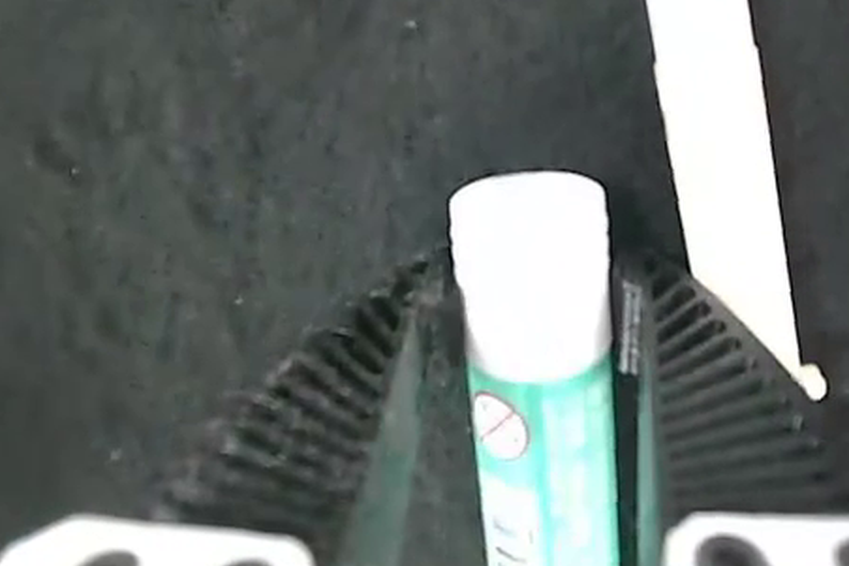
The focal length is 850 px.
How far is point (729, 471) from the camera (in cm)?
9.1
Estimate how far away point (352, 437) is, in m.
0.096
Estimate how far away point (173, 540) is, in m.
0.078
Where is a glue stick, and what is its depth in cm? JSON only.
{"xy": [555, 301], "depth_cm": 11.4}
